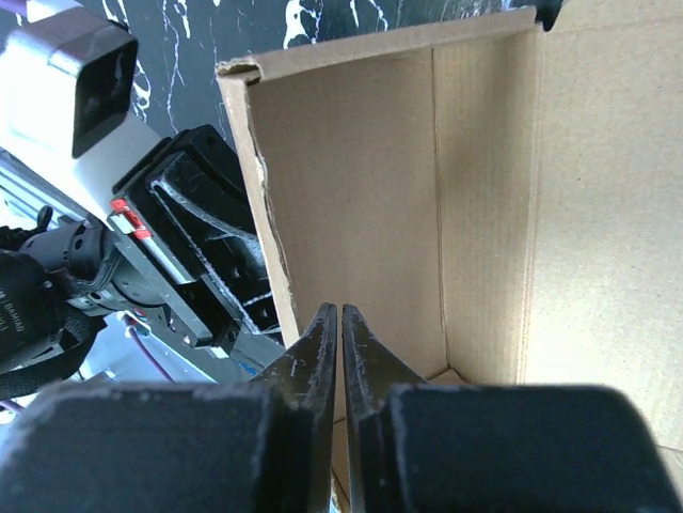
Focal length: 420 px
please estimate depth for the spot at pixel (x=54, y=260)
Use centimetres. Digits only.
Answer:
22.3
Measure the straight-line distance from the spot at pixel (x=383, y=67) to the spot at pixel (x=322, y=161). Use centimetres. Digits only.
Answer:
4.5
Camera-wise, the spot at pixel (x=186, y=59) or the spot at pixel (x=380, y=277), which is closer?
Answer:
spot at pixel (x=380, y=277)
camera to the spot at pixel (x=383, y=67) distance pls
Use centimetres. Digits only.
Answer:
16.6
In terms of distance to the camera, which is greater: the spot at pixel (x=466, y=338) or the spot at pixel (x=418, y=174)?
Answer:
spot at pixel (x=466, y=338)
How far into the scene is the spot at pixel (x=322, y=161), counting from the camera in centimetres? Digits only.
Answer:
16.6
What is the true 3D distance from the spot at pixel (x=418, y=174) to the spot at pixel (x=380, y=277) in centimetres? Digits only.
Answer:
5.2
